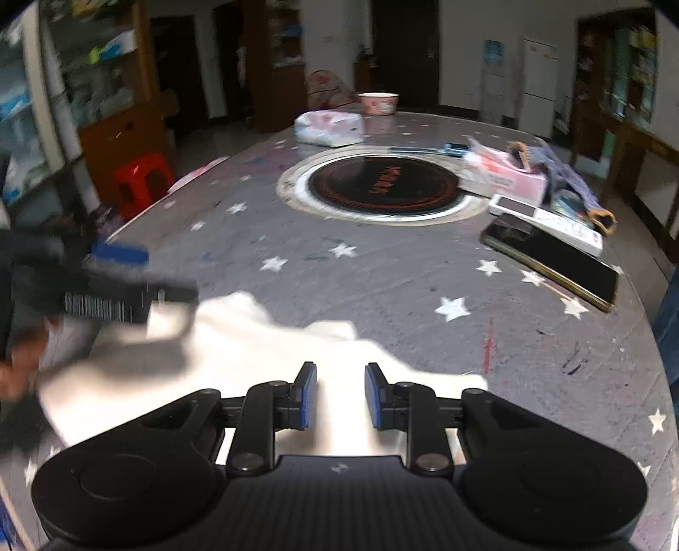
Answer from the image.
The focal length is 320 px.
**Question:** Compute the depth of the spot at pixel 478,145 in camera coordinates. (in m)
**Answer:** 0.365 metres from the camera.

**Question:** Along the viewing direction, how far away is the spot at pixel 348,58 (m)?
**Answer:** It's 3.258 metres away.

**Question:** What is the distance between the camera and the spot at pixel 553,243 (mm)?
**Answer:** Looks like 281 millimetres.

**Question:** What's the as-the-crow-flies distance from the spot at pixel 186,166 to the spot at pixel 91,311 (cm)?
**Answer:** Approximately 320.5 centimetres.

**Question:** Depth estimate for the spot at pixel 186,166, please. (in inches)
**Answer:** Around 106.4 inches.

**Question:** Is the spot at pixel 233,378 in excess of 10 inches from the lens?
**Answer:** no

